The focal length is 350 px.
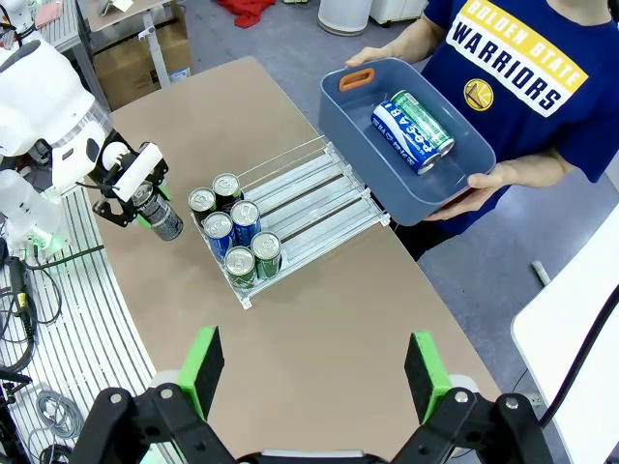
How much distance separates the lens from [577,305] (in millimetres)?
766

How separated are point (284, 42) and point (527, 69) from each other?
2224 millimetres

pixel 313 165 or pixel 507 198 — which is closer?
pixel 313 165

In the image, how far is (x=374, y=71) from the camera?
1.942ft

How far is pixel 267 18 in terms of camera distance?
7.826 feet

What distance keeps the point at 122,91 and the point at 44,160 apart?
25.87 inches

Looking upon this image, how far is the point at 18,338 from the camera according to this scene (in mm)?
701

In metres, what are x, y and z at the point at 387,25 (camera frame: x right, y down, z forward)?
(0.655, -1.789, 2.474)

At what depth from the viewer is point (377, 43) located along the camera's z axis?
2360mm

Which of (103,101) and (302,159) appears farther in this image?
(103,101)

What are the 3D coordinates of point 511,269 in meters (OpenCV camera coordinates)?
(1.186, 0.172, 1.802)

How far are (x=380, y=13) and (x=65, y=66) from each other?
2.666 meters

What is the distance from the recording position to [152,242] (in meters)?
0.720

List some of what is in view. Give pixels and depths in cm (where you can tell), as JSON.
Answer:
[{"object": "bin", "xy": [338, 107]}, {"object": "blue can", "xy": [405, 135], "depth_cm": 56.5}, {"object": "green can", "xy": [426, 118], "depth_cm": 56.7}]

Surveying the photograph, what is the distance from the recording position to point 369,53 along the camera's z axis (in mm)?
598

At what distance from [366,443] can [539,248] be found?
6.157 ft

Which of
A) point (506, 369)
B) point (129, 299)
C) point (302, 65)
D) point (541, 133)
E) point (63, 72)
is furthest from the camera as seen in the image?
point (302, 65)

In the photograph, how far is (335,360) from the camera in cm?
65.9
